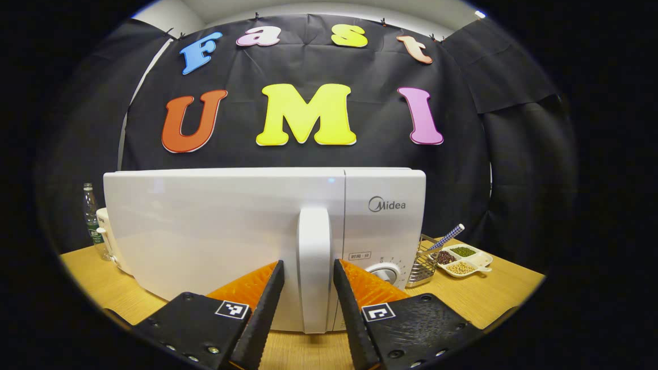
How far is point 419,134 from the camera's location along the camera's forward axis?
1.931 feet

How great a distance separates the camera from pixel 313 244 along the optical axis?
0.112 m

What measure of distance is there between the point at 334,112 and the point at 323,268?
1.937 feet

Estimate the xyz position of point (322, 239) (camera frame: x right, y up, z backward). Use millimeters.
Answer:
(-4, -41, -113)

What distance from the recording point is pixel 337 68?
0.605m

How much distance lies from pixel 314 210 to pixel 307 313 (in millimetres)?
104

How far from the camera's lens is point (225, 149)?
1.733 ft

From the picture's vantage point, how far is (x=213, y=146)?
519mm

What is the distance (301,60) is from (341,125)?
38.8 cm

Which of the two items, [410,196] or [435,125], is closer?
[410,196]

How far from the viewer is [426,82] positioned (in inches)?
23.94

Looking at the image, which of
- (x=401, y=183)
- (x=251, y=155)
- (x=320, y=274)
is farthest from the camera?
(x=251, y=155)

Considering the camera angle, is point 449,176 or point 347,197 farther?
point 449,176

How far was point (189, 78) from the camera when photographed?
482mm

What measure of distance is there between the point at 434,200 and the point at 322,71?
712 mm

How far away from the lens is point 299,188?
0.422ft

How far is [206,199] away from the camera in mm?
121

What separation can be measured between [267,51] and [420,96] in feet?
2.261

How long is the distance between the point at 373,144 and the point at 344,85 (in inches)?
11.52

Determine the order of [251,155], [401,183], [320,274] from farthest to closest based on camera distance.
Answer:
[251,155] > [401,183] > [320,274]

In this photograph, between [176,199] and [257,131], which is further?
[257,131]

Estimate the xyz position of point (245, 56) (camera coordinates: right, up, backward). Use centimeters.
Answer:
(-34.5, 63.4, -53.1)

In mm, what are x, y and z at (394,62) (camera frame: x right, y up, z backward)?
(316, 631, -613)
